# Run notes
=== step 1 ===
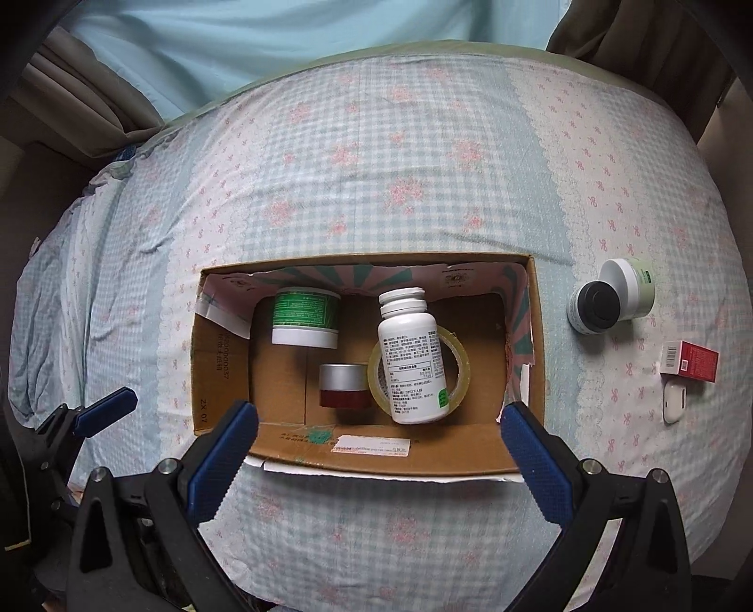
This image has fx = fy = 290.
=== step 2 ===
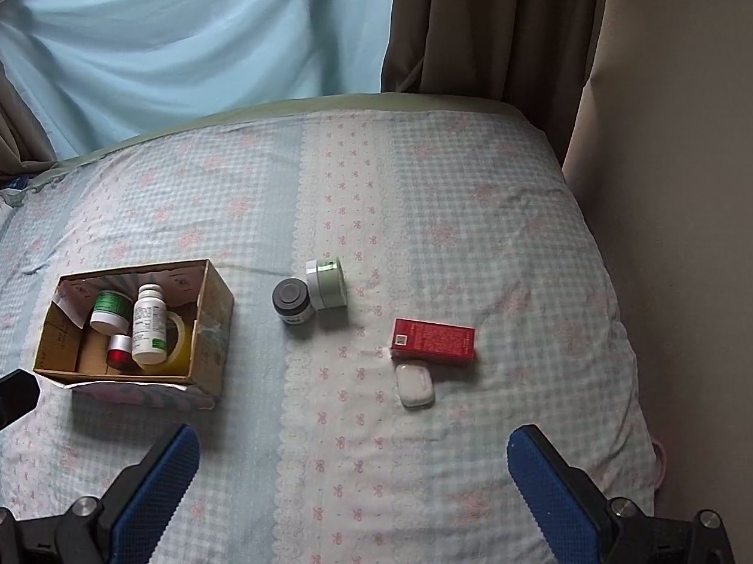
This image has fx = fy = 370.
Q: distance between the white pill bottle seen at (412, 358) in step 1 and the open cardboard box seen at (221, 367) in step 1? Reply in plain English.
Looks like 8.2 in.
